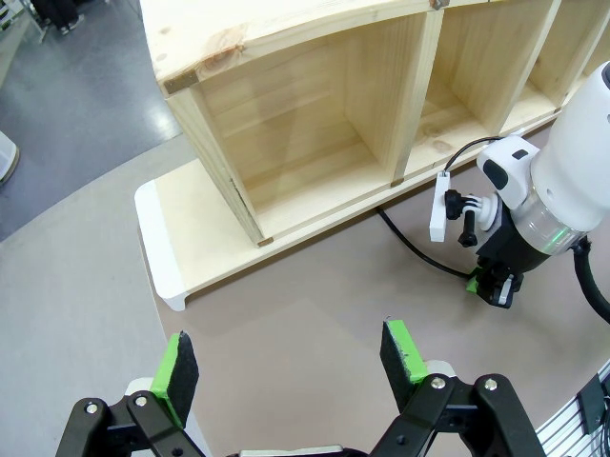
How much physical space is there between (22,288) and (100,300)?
60.8 cm

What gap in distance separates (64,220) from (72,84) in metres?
1.161

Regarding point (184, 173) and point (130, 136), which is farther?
point (130, 136)

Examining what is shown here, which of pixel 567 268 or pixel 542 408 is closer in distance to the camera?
pixel 542 408

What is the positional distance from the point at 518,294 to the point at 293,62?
0.456m

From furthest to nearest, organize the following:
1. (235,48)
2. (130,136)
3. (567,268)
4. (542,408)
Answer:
(130,136), (567,268), (542,408), (235,48)

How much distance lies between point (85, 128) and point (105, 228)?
755 millimetres

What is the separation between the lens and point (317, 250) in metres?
0.488

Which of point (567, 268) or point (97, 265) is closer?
point (567, 268)

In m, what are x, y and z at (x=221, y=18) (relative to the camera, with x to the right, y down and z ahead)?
(-0.056, -0.144, 0.196)

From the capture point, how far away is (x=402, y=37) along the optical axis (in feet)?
0.854

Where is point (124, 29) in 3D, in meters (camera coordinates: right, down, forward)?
(-1.420, -1.613, 2.119)

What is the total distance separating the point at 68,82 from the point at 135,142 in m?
1.126

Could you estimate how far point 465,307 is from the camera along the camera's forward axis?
435 mm

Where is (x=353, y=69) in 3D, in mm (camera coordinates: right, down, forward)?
(60, -205, 395)

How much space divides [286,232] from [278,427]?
0.257 meters

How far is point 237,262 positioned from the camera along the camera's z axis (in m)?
0.437

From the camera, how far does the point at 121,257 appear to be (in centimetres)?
140.4

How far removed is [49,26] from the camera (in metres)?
2.454

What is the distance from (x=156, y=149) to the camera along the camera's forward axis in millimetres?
1605

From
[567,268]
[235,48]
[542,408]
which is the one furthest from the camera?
[567,268]

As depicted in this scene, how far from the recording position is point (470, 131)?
463mm

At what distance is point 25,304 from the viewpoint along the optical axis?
4.465 feet
